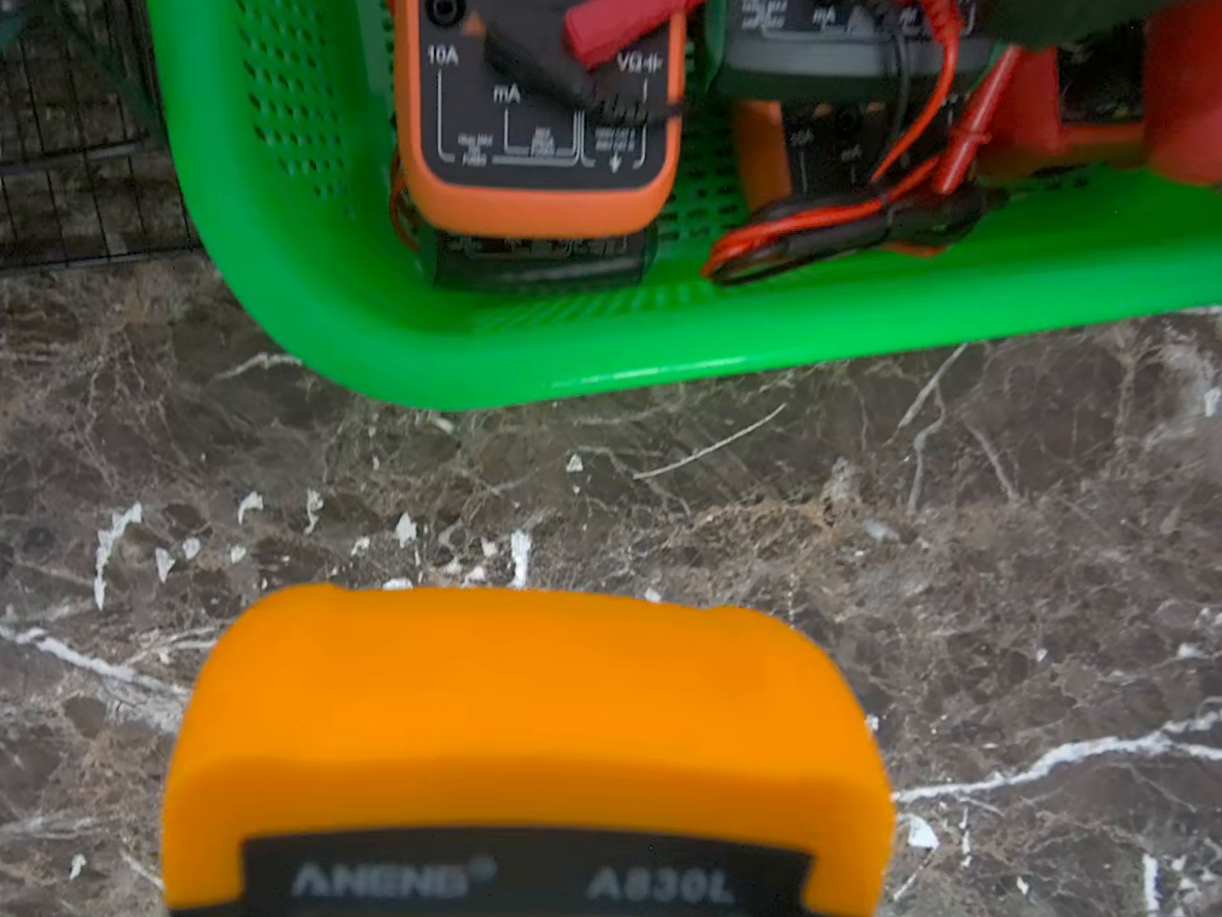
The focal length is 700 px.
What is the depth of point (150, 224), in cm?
25.7
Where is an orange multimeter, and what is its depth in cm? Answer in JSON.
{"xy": [522, 165], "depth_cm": 18.1}
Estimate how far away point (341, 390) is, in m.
0.268
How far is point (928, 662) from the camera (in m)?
0.295
